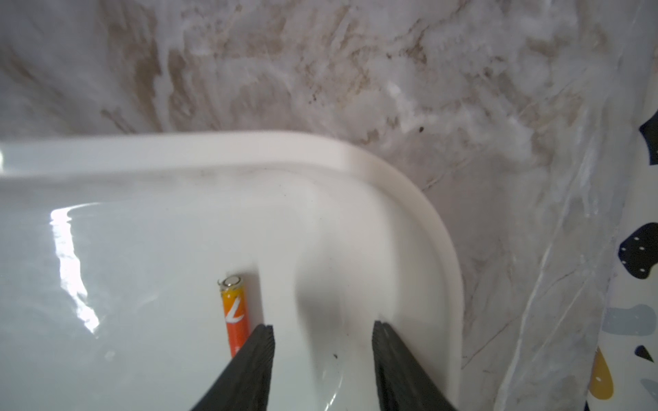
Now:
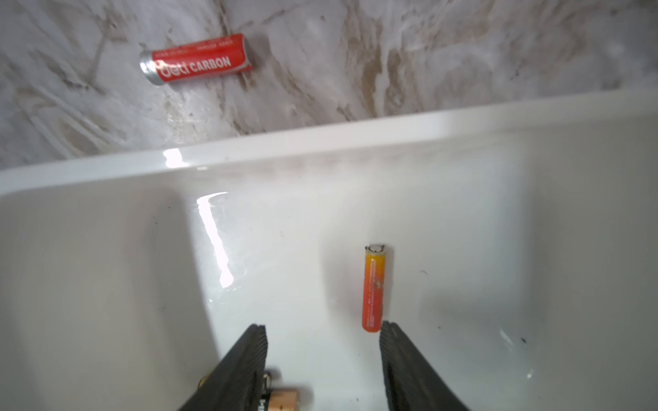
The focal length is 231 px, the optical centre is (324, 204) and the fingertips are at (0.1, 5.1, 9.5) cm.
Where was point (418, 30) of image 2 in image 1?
[204, 34]
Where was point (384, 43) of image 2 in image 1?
[161, 40]
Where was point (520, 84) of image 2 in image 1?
[318, 108]
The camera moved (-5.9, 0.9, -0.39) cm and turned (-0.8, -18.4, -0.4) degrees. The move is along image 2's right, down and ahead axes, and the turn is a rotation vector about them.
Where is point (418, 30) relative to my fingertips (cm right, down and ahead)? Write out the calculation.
Same point in image 1: (204, 34)
Lens distortion: small
Corrected for the turn = (204, 34) rotated by (0.8, 18.4, 0.4) degrees = (288, 46)
Parallax in x = 288 - 418 = -130 px
Pixels from centre = 288 - 324 = -36 px
Depth = (focal length * move right - pixels from centre * move ahead) / parallax = (231 * (-5.9) - (-36) * (-0.39)) / (-130) = (-1362.9 - 14.04) / (-130) = -1376.94 / (-130) = 10.6 cm
Right of the camera ~ 4.3 cm
Down from the camera ~ -7.5 cm
From the fingertips = (right, down, depth) - fingertips = (4.3, -7.5, 10.6) - (0.1, 5.1, 9.5) = (4.2, -12.6, 1.1) cm
Would closing now pinch that exact spot? no
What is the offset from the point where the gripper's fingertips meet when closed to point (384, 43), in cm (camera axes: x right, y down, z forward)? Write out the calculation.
Same point in image 1: (161, 40)
Lens distortion: small
Corrected for the turn = (161, 40) rotated by (0.8, 18.4, 0.4) degrees = (254, 59)
Parallax in x = 254 - 384 = -130 px
Pixels from centre = 254 - 324 = -70 px
Depth = (focal length * move right - pixels from centre * move ahead) / parallax = (231 * (-5.9) - (-70) * (-0.39)) / (-130) = (-1362.9 - 27.3) / (-130) = -1390.2 / (-130) = 10.7 cm
Right of the camera ~ 2.8 cm
Down from the camera ~ -6.9 cm
From the fingertips = (right, down, depth) - fingertips = (2.8, -6.9, 10.7) - (0.1, 5.1, 9.5) = (2.7, -12.0, 1.2) cm
Would closing now pinch that exact spot? no
